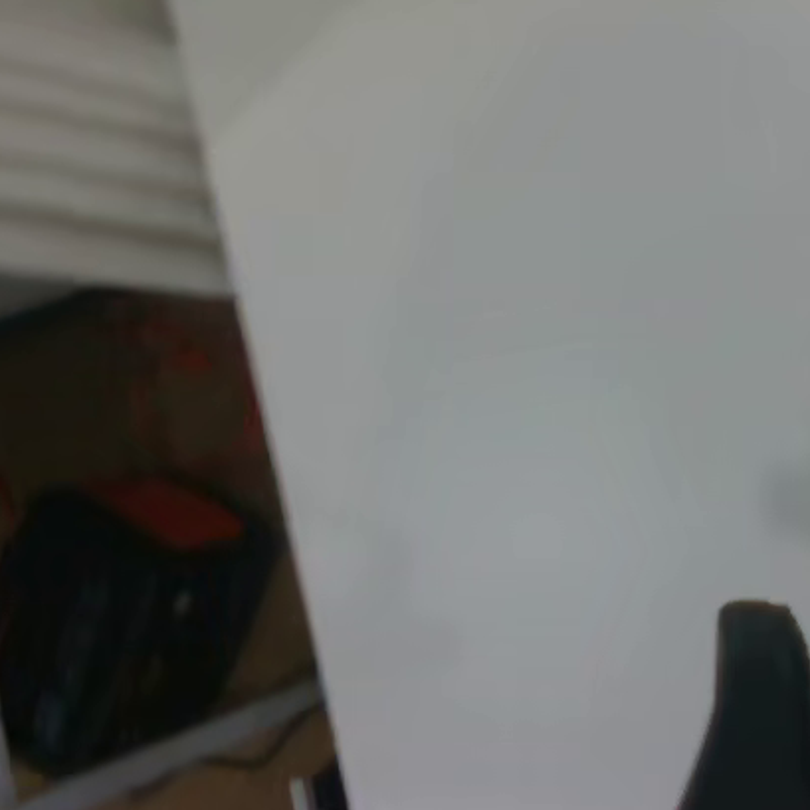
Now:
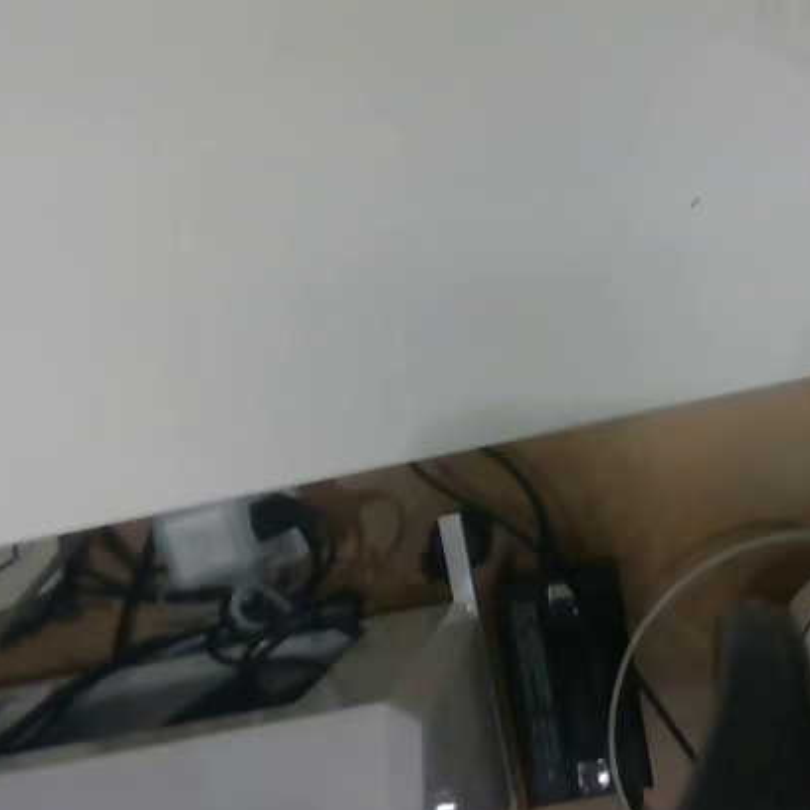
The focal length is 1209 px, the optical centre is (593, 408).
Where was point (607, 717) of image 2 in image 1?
out of view
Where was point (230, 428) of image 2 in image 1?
out of view
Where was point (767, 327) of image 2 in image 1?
out of view
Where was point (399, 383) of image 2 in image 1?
out of view
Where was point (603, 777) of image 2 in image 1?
out of view
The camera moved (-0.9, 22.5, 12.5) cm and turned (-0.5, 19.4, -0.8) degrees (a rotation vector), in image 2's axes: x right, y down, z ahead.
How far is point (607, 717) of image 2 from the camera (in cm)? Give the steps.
In image 1: out of view, so can't triangulate
Estimated depth: about 110.2 cm
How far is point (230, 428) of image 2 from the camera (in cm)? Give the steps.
In image 1: out of view, so can't triangulate
Estimated depth: about 42.1 cm
